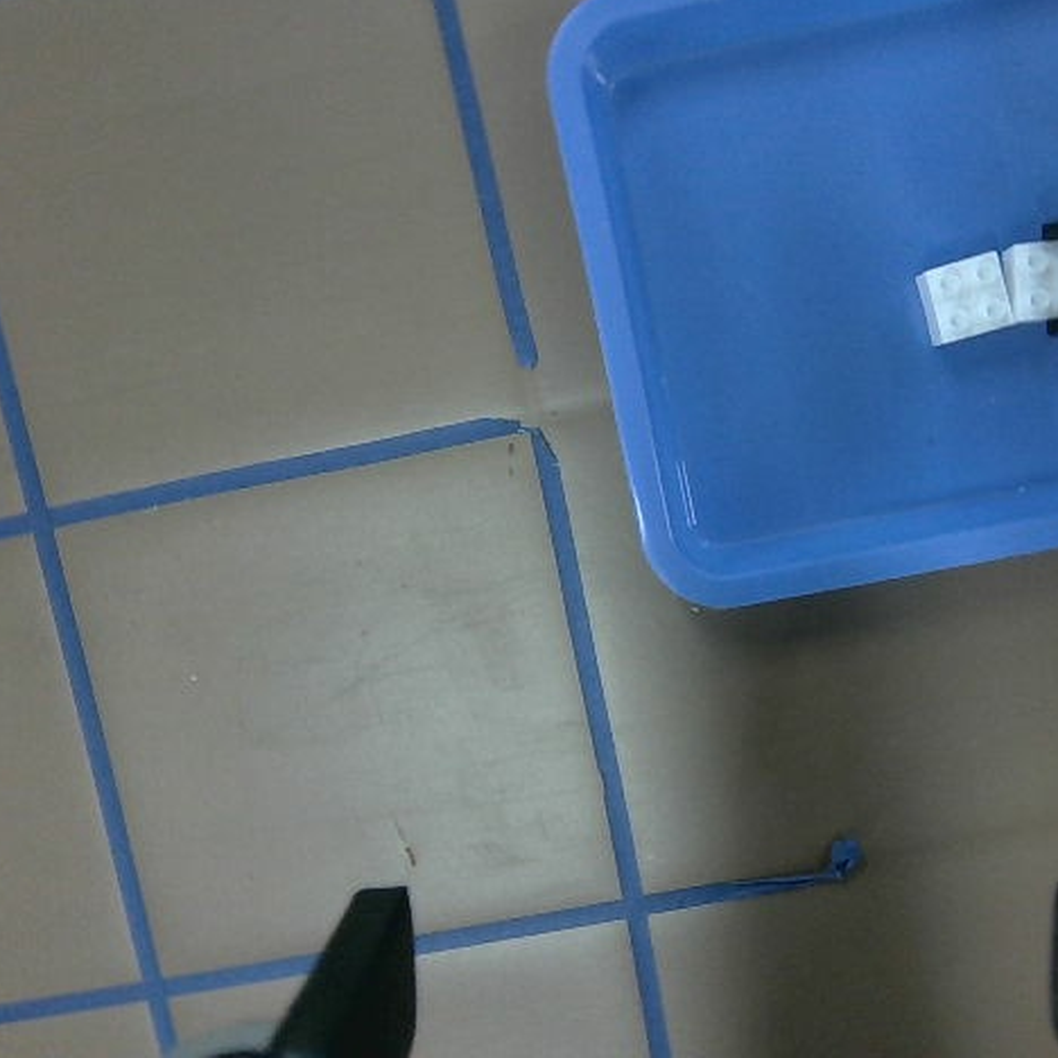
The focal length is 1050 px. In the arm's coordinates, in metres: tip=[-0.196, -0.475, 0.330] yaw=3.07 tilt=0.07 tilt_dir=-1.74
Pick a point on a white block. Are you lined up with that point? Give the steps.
White block: pixel (964, 295)
Going straight down, the gripper lands at: (685, 612)
Offset right in the picture: about 0.122 m
Offset up in the picture: about 0.139 m
Picture right, in the arm's axes = (cos(yaw), sin(yaw)) = (cos(3.07), sin(3.07)) = (-0.997, 0.072)
Picture up, in the arm's axes = (-sin(yaw), cos(yaw)) = (-0.072, -0.997)
Move = offset right * picture right + offset up * picture up = 0.122 * (-0.997, 0.072) + 0.139 * (-0.072, -0.997) = (-0.132, -0.130) m
Target = tip + move = (-0.196, -0.475) + (-0.132, -0.130) = (-0.328, -0.605) m
Length of the move = sqrt((-0.132)^2 + (-0.130)^2) = 0.185 m
Lined up (within 0.02 m)? 0.185 >= 0.02, so no
